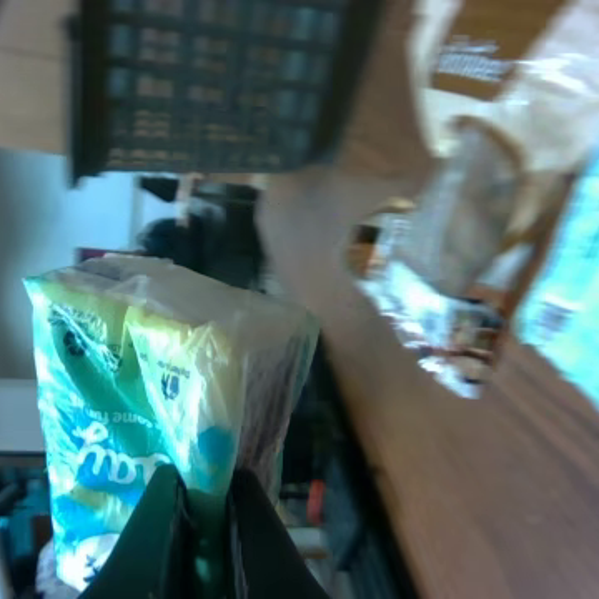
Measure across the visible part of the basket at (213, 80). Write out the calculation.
Real size ≈ 27.0 cm
Opposite edges: (72, 90), (351, 90)
Apparent size = 351 − 72 = 279 px
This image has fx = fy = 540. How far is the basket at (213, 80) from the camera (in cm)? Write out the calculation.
Depth = focal length × real size / apparent size = 540 × 27.0 / 279 = 52.3 cm
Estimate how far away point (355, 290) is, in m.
0.500
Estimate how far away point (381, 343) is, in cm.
43.4
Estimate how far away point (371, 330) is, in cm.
45.8
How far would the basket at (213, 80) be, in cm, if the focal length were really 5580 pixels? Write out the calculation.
Depth = focal length × real size / apparent size = 5580 × 27.0 / 279 = 540.0 cm
